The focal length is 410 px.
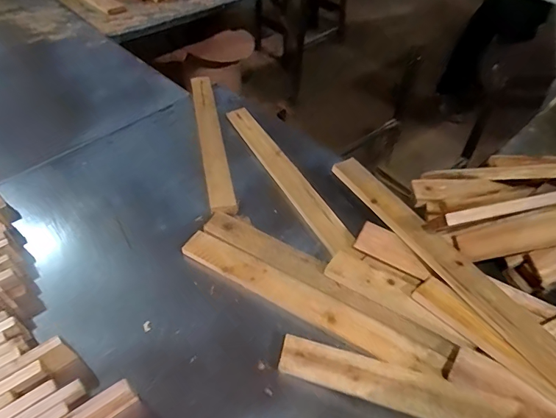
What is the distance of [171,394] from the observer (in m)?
0.567

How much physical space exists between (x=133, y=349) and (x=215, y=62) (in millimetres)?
1754

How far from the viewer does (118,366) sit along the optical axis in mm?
598

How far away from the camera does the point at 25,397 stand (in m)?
0.517

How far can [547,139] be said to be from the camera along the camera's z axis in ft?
3.366

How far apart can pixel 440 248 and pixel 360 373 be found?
232 millimetres

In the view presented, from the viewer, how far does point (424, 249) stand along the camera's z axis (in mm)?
647

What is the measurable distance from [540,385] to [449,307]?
0.136 meters

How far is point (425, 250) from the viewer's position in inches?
25.43

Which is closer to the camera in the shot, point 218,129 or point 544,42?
point 218,129

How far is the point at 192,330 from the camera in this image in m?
0.637

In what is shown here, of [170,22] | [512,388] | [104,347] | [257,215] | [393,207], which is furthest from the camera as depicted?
[170,22]

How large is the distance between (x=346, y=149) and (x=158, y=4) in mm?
893

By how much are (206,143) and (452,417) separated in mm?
702

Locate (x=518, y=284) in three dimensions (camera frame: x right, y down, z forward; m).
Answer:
(0.386, 0.121, 0.662)

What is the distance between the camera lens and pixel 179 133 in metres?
0.983

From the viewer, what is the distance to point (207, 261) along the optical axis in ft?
2.316

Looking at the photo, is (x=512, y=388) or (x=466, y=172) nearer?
(x=512, y=388)

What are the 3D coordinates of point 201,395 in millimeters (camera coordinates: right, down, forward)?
(-105, 256, 566)

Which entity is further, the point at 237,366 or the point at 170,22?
the point at 170,22

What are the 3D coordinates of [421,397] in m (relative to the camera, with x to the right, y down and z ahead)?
(0.179, 0.235, 0.514)

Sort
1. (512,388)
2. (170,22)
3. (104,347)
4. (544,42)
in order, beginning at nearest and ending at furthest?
1. (512,388)
2. (104,347)
3. (170,22)
4. (544,42)

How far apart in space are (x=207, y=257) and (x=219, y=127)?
1.224 ft
